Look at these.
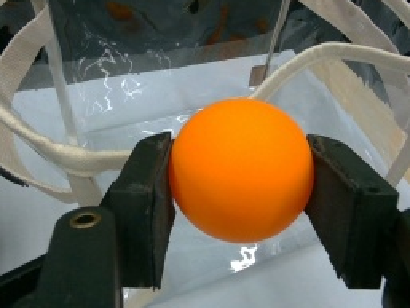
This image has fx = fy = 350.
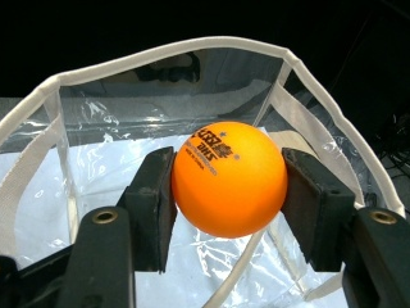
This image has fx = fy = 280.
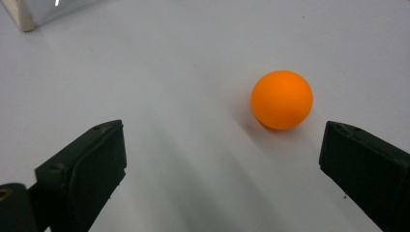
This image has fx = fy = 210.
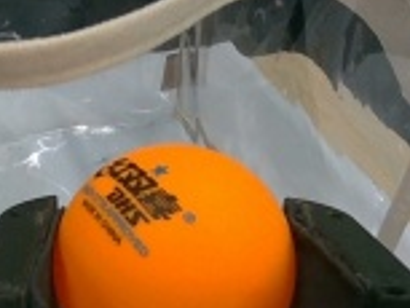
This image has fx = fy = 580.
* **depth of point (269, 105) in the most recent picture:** 0.503 m
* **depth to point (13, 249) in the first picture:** 0.300 m
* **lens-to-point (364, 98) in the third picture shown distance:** 0.166 m
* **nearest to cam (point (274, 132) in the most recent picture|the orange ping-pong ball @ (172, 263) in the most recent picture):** the orange ping-pong ball @ (172, 263) in the most recent picture
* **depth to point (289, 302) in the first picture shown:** 0.294 m
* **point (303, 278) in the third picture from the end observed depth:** 0.345 m
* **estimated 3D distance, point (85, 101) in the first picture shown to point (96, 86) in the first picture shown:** 0.025 m
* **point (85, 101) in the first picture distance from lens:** 0.410 m
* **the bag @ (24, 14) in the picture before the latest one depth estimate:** 0.174 m
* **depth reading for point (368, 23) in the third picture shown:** 0.204 m
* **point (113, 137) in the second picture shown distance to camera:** 0.420 m
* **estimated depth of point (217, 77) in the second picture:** 0.305 m
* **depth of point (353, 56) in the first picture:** 0.198 m
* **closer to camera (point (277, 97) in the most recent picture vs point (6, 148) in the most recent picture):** point (6, 148) in the most recent picture
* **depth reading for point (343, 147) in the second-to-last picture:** 0.083 m
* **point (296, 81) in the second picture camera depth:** 0.281 m
